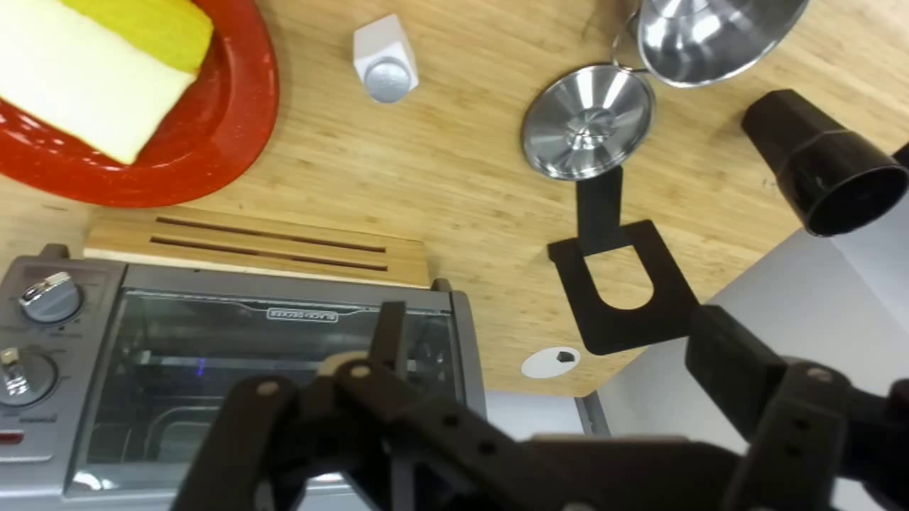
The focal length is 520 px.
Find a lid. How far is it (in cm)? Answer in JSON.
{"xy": [588, 119], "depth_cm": 47.5}
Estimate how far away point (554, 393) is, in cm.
95.2
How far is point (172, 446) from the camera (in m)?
0.41
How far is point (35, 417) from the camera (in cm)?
36.4
